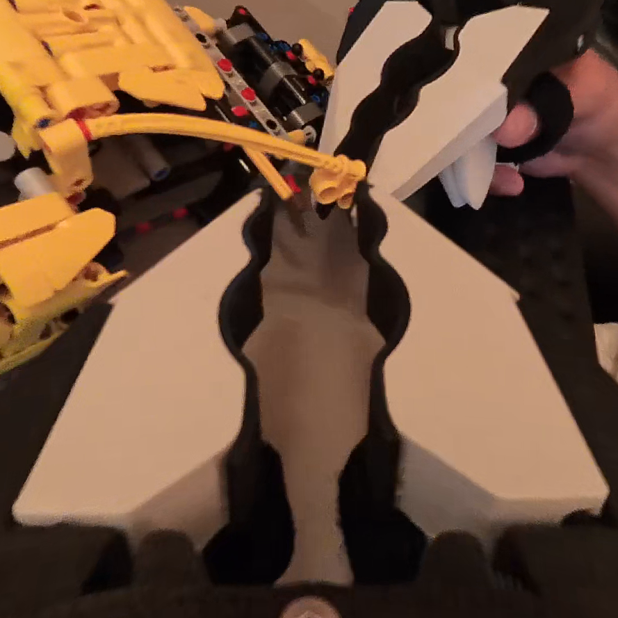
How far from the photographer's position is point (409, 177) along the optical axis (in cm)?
16.7

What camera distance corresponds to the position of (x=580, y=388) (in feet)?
0.262

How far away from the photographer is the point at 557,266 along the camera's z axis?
0.959ft

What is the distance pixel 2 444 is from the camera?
7.4cm

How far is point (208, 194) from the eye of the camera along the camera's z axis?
20.4cm

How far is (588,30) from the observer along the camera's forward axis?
0.583 feet

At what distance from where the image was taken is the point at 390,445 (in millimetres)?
77

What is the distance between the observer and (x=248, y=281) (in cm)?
10.2

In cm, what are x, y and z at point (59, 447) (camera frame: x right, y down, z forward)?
(-3.1, 1.6, 7.4)

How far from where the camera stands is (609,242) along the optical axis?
0.398 meters

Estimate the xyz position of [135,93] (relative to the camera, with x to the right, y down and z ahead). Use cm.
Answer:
(-4.4, -5.7, 13.9)
